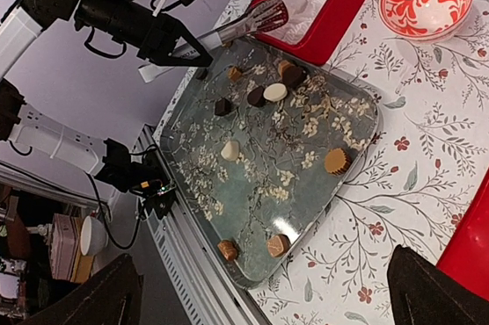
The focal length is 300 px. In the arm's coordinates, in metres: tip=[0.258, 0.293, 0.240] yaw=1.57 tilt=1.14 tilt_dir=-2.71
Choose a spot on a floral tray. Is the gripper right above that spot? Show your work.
Floral tray: at (252, 198)
Spot straight below the gripper: (424, 258)
Offset right in the image ≈ -0.222 m
Offset up in the image ≈ 0.113 m
Image right, in the arm's axes = (cos(yaw), sin(yaw)) = (cos(1.57), sin(1.57)) = (0.001, 1.000)
Image up, in the arm's axes = (-sin(yaw), cos(yaw)) = (-1.000, 0.001)
Move = offset right * image right + offset up * image up = -0.222 * (0.001, 1.000) + 0.113 * (-1.000, 0.001) = (-0.113, -0.222) m
New position = tip + move = (0.258, 0.293) + (-0.113, -0.222) = (0.145, 0.071) m
Distance to move = sqrt((-0.113)^2 + (-0.222)^2) = 0.249 m
Lined up (within 0.02 m)? 0.249 >= 0.02, so no
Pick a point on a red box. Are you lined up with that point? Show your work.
Red box: at (315, 49)
Spot straight below the gripper: (424, 258)
Offset right in the image ≈ -0.072 m
Offset up in the image ≈ 0.283 m
Image right, in the arm's axes = (cos(yaw), sin(yaw)) = (cos(1.57), sin(1.57)) = (0.001, 1.000)
Image up, in the arm's axes = (-sin(yaw), cos(yaw)) = (-1.000, 0.001)
Move = offset right * image right + offset up * image up = -0.072 * (0.001, 1.000) + 0.283 * (-1.000, 0.001) = (-0.283, -0.072) m
New position = tip + move = (0.258, 0.293) + (-0.283, -0.072) = (-0.025, 0.221) m
Distance to move = sqrt((-0.283)^2 + (-0.072)^2) = 0.292 m
Lined up (within 0.02 m)? 0.292 >= 0.02, so no
